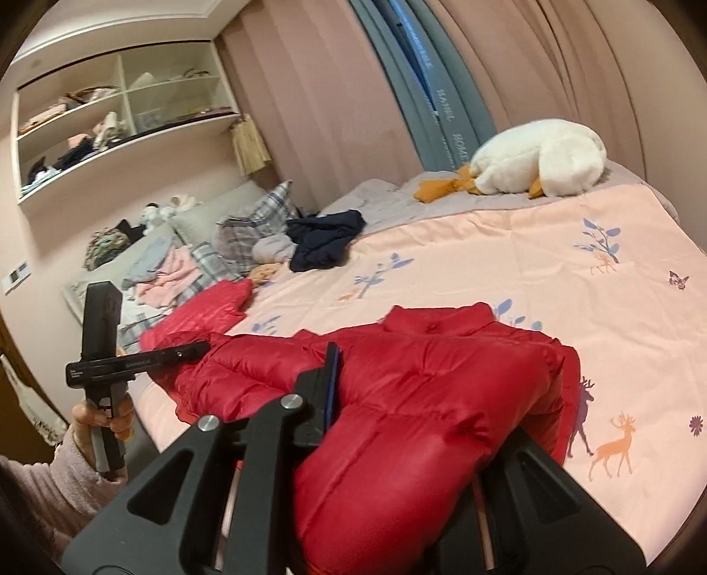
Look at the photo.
The distance from the camera to the surface at 539,172 is 0.617 m.
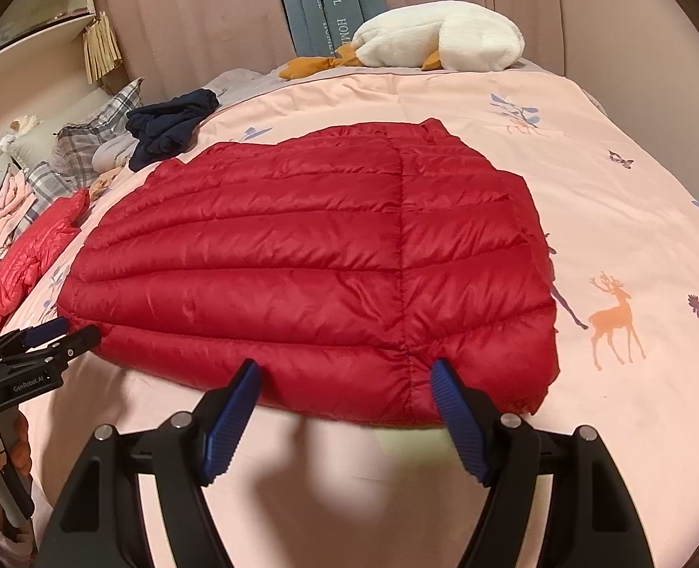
The distance from the camera to the surface at 486,203 is 0.145 m.
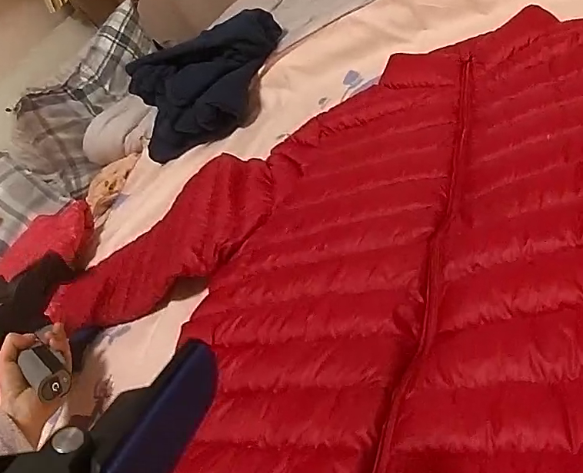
The distance from the camera to the surface at 5,130 is 1.004 m.
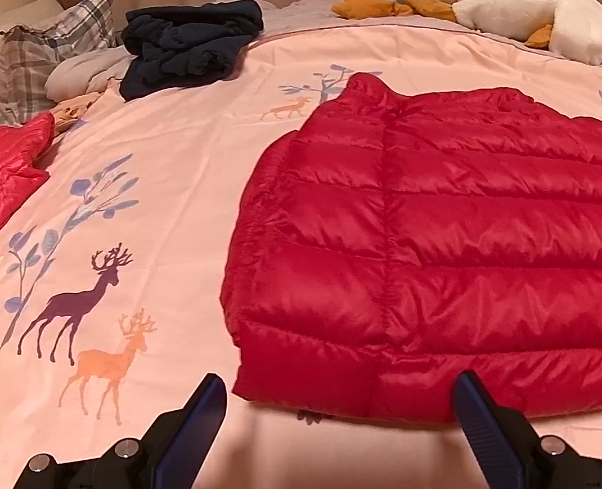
The distance from the camera to the surface at 520,404 is 0.103 m.
